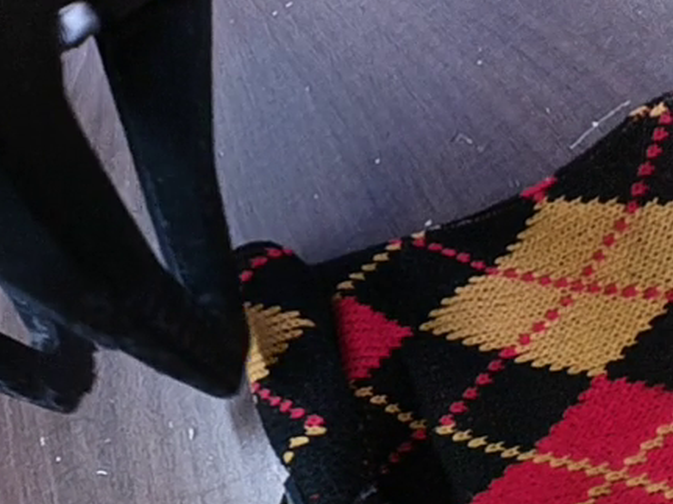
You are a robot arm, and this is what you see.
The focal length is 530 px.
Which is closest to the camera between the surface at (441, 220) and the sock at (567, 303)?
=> sock at (567, 303)
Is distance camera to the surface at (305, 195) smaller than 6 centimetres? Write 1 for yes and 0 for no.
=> 0
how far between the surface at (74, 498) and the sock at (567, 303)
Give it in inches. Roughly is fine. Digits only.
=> 6
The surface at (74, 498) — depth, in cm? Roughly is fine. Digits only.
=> 13
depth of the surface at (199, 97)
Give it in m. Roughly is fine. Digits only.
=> 0.08
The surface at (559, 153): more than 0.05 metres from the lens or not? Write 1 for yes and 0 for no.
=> 1
